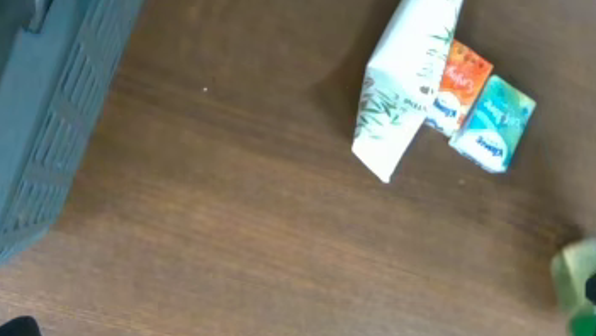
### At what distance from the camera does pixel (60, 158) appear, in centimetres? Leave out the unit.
34.8

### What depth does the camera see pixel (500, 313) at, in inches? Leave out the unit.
19.6

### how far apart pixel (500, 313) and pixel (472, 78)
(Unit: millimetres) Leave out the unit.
214

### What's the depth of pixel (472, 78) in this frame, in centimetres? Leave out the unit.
48.7

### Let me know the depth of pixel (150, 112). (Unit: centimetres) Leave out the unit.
46.4

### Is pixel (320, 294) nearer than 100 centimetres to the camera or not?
yes

